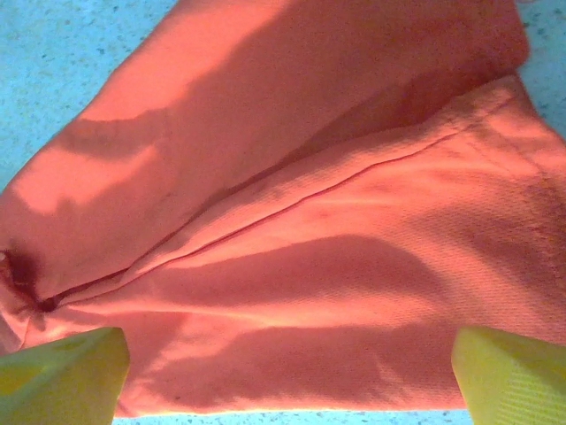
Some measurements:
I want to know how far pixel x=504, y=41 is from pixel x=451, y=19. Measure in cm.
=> 1.9 cm
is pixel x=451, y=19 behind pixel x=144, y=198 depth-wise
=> nope
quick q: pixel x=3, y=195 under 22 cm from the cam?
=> nope
